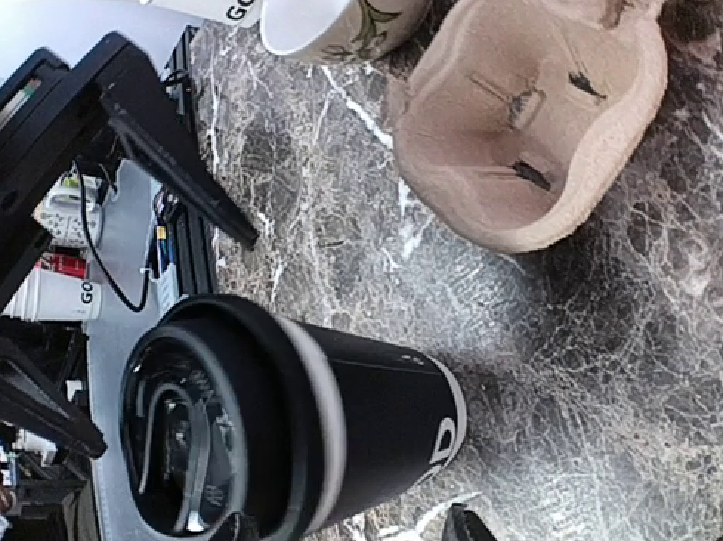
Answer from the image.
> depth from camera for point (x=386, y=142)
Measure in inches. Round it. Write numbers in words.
eleven inches
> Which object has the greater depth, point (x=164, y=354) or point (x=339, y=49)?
point (x=339, y=49)
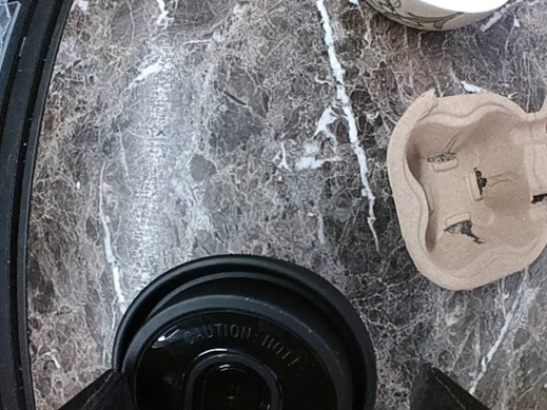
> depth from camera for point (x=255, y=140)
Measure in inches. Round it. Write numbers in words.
nine inches
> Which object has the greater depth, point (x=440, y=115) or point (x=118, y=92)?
point (x=118, y=92)
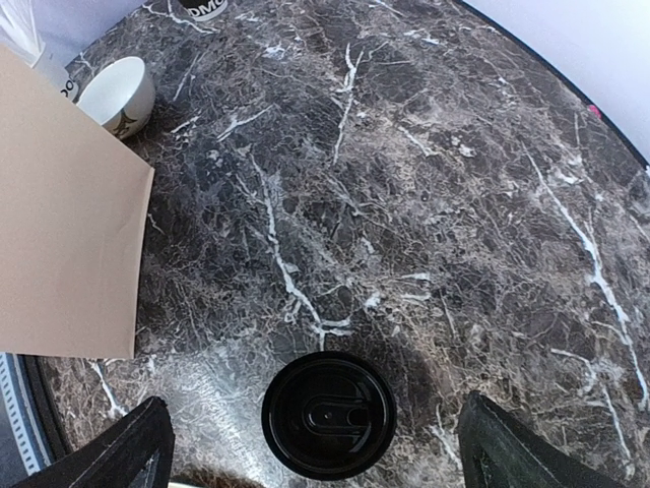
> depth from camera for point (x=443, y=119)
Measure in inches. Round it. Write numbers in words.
twelve inches
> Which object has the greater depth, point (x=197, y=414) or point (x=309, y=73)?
point (x=309, y=73)
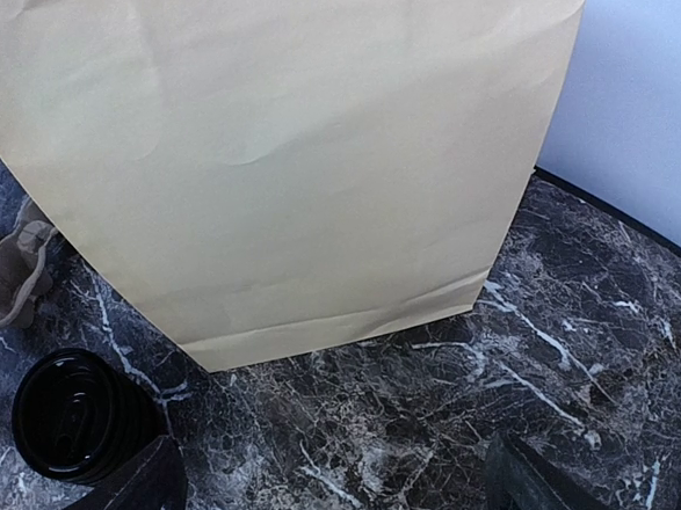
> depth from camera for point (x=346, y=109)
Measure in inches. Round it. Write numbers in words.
five inches
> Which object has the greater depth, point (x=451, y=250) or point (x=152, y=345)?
point (x=152, y=345)
